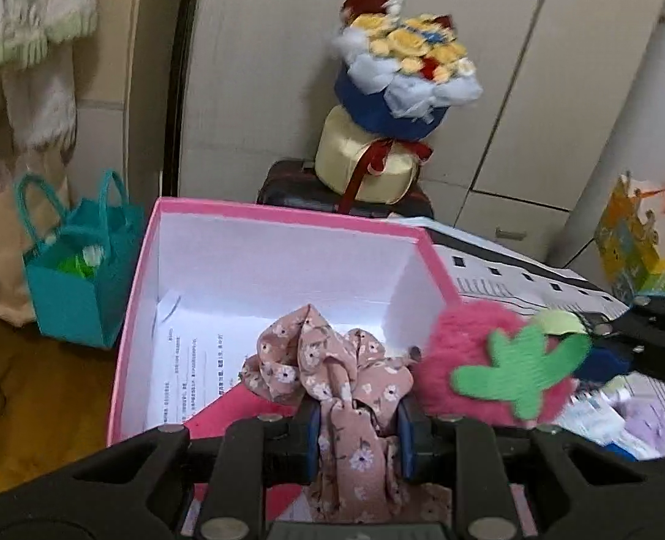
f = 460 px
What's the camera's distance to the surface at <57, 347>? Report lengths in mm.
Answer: 1055 millimetres
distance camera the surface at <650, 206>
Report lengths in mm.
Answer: 766 millimetres
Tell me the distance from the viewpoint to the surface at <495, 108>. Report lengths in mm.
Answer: 984 millimetres
